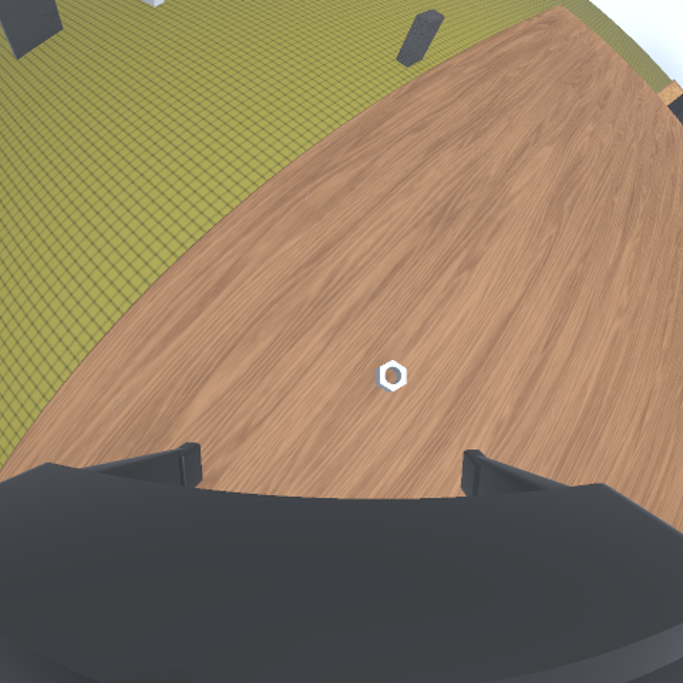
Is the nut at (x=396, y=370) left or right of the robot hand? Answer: right
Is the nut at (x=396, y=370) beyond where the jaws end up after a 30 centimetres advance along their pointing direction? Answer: no
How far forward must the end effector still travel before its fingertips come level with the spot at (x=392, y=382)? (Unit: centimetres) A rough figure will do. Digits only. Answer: 14
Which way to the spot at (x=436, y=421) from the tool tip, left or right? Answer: right
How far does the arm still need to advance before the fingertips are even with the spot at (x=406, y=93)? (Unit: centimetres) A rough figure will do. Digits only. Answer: 22
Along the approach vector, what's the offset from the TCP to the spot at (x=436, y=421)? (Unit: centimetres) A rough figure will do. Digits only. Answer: 14
